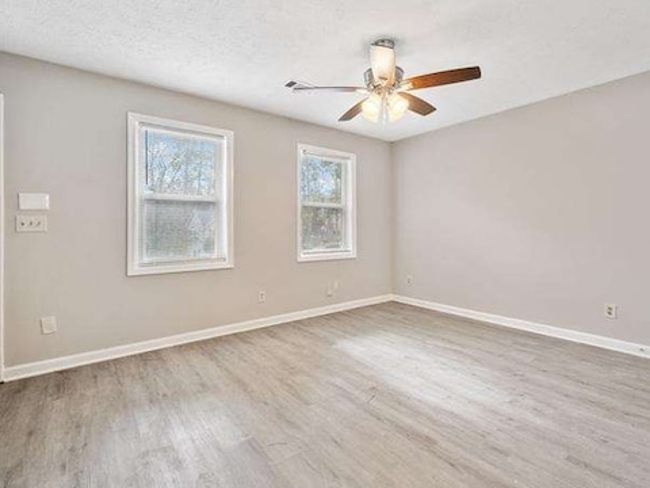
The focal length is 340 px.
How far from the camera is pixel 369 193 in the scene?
5.18 m

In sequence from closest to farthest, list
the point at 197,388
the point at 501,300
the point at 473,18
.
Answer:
the point at 473,18, the point at 197,388, the point at 501,300

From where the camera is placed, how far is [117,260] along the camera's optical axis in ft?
10.8

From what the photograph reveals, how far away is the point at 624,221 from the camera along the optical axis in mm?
2896

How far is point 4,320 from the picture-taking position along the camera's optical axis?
9.35 ft

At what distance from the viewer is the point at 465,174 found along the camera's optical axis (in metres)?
4.31

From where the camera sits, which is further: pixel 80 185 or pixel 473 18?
pixel 80 185

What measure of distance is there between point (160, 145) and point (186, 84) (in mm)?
655

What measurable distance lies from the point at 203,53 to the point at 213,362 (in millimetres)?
2564

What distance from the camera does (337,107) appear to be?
12.6ft

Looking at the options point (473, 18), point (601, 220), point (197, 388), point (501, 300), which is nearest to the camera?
point (473, 18)

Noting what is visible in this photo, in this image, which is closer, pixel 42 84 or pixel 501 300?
pixel 42 84

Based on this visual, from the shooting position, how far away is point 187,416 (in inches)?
86.5

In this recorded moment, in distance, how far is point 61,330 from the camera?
3054mm

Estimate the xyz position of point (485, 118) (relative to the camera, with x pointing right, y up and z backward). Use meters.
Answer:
(2.01, 1.56, -4.04)

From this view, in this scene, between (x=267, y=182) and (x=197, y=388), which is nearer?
(x=197, y=388)

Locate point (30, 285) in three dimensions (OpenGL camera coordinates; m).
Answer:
(-2.35, -0.33, -2.95)

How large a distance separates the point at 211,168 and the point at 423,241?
3.01m

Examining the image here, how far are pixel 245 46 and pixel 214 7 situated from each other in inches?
17.7

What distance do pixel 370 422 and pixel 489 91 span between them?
127 inches

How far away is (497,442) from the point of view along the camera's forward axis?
1.76 meters

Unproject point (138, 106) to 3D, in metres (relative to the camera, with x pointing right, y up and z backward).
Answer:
(-1.74, 1.30, -3.38)

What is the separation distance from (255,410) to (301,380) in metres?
0.49
